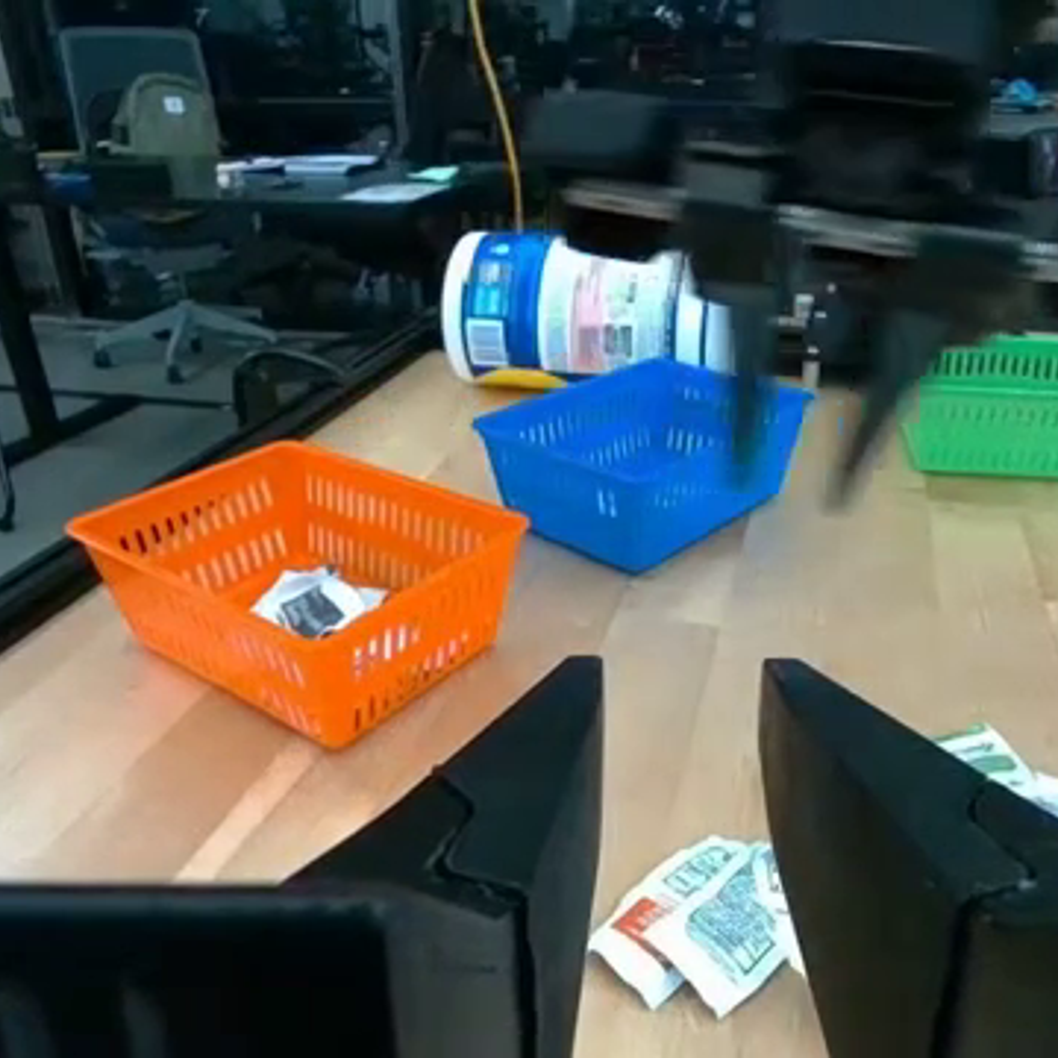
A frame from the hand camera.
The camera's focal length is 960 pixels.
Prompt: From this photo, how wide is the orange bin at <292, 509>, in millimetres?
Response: 170 millimetres

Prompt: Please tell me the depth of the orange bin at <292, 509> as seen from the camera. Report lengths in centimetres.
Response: 46 centimetres

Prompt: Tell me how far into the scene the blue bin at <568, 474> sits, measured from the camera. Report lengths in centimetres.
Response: 44 centimetres

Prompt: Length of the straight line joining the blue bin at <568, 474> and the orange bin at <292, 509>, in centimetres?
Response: 13 centimetres

